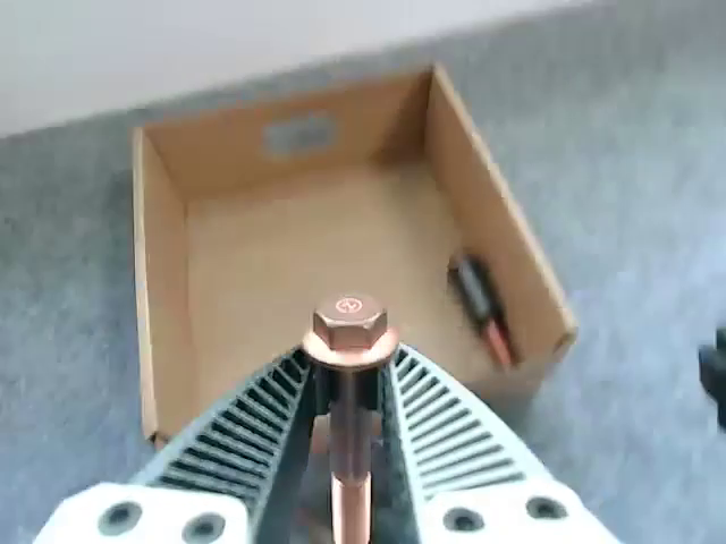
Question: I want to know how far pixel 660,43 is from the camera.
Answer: I'd say 18.3 in.

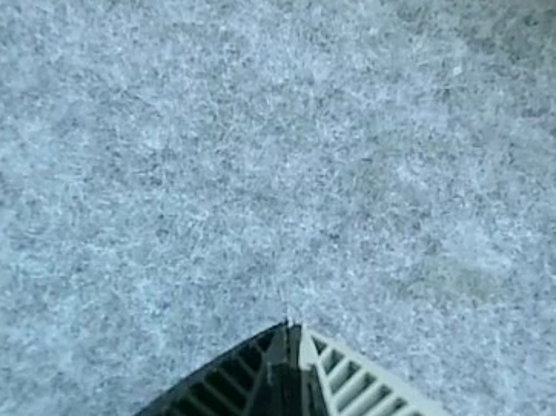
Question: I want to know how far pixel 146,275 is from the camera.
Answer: I'd say 4.8 in.

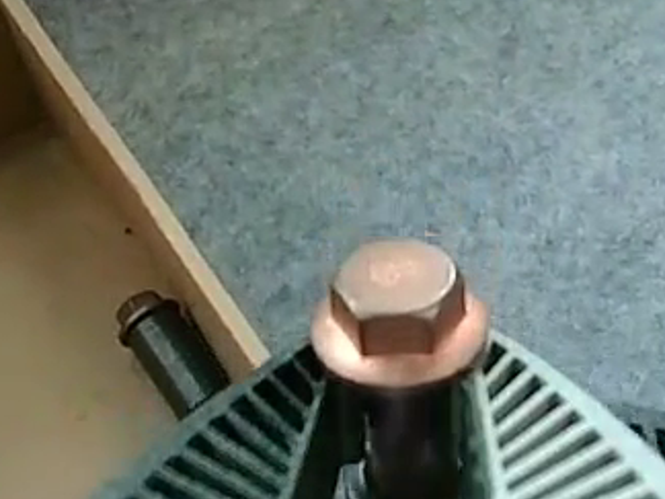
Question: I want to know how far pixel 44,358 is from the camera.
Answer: I'd say 11.1 in.

